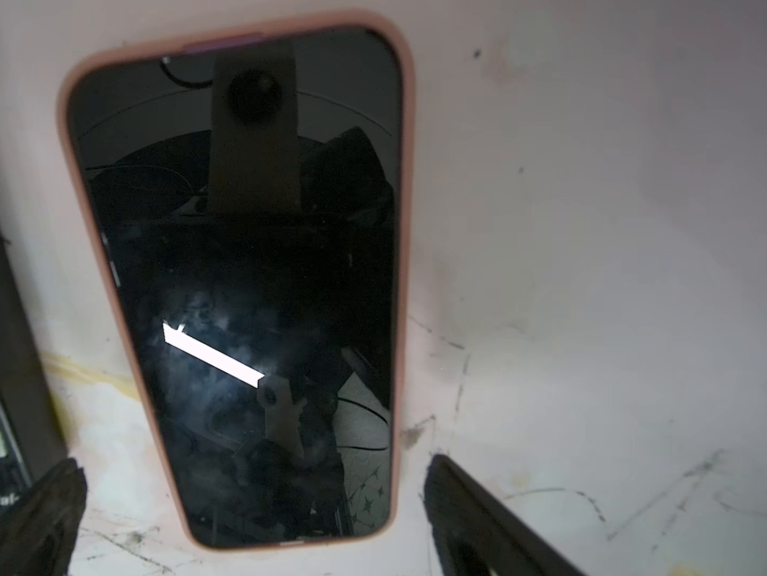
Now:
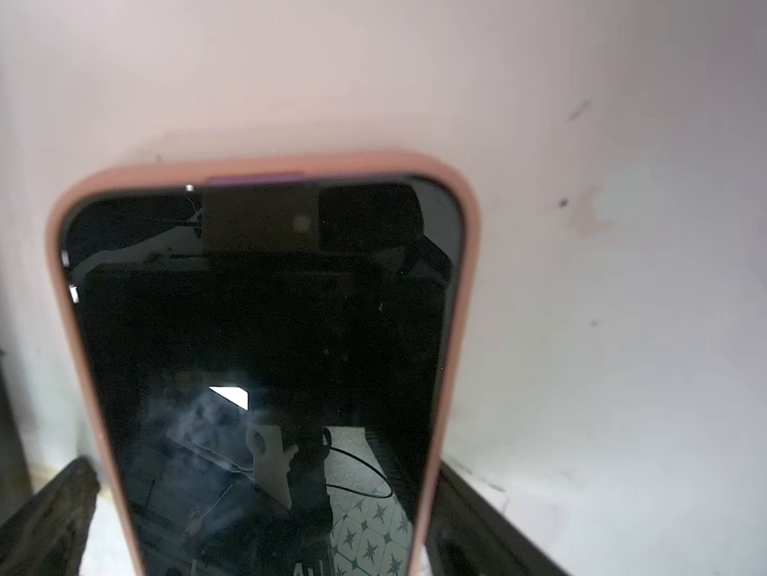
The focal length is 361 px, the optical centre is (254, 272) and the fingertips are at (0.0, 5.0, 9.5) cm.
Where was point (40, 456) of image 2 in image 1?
[48, 341]
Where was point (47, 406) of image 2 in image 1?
[49, 291]
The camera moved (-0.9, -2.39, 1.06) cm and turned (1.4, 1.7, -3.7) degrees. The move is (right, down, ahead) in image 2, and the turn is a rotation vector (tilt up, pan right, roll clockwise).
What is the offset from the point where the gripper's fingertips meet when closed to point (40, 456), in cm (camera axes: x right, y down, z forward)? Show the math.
Same point in image 1: (48, 341)
Lens distortion: small
Without the rotation = (48, 341) rotated by (-1.4, -1.7, 3.7) degrees = (28, 337)
Disparity in y = 337 - 456 = -119 px
Pixels from centre = 337 - 272 = 65 px
Depth = (focal length × move down - pixels from centre × move ahead) / disparity = (361 × (-2.39) - 65 × 1.06) / (-119) = (-862.79 - 68.9) / (-119) = -931.69 / (-119) = 7.8 cm
Right of the camera ≈ -4.6 cm
Down from the camera ≈ 3.7 cm
Offset = (right, down, depth) - fingertips = (-4.6, 3.7, 7.8) - (0.0, 5.0, 9.5) = (-4.6, -1.3, -1.7) cm
Between the fingers? no
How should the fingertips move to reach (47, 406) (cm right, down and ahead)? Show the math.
Same point in image 1: (49, 291)
Lens distortion: small
Without the rotation = (49, 291) rotated by (-1.4, -1.7, 3.7) degrees = (33, 286)
Disparity in y = 286 - 406 = -120 px
Pixels from centre = 286 - 272 = 14 px
Depth = (focal length × move down - pixels from centre × move ahead) / disparity = (361 × (-2.39) - 14 × 1.06) / (-120) = (-862.79 - 14.84) / (-120) = -877.63 / (-120) = 7.3 cm
Right of the camera ≈ -4.2 cm
Down from the camera ≈ 2.5 cm
Offset = (right, down, depth) - fingertips = (-4.2, 2.5, 7.3) - (0.0, 5.0, 9.5) = (-4.2, -2.5, -2.2) cm
Between the fingers? no
